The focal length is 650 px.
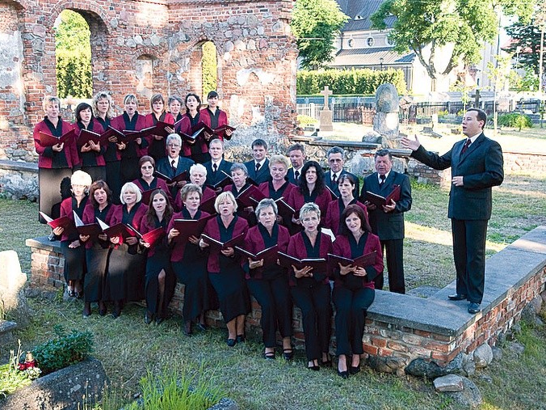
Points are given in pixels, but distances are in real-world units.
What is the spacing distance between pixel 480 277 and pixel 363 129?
2348 centimetres

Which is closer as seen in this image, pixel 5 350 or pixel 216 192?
pixel 5 350

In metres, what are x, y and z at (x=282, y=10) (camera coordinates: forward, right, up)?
(15.61, 0.22, 4.65)

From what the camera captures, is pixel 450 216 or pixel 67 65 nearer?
pixel 450 216

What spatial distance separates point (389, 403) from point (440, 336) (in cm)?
70

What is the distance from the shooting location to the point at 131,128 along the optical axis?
8.73 metres

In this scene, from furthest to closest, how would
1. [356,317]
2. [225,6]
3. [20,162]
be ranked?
1. [225,6]
2. [20,162]
3. [356,317]

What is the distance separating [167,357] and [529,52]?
5436 centimetres

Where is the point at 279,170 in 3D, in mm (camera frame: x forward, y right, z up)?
(7117, 66, 380)

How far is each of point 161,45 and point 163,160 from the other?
9190 mm

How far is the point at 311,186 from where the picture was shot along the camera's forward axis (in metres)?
6.99

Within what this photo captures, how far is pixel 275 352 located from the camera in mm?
5945

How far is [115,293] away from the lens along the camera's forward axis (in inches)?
269

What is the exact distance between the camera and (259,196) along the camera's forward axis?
7.22m

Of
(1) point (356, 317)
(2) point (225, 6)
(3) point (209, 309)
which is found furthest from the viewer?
(2) point (225, 6)

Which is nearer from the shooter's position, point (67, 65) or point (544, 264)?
point (544, 264)

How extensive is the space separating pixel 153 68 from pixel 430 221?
9.12 metres

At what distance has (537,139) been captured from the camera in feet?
79.5

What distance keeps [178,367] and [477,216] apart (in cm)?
291

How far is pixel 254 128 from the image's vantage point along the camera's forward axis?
16519mm

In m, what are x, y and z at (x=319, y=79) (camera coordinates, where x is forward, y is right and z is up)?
(46.01, 3.28, 8.85)

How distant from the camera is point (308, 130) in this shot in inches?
1082

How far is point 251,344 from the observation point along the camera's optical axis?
6185mm
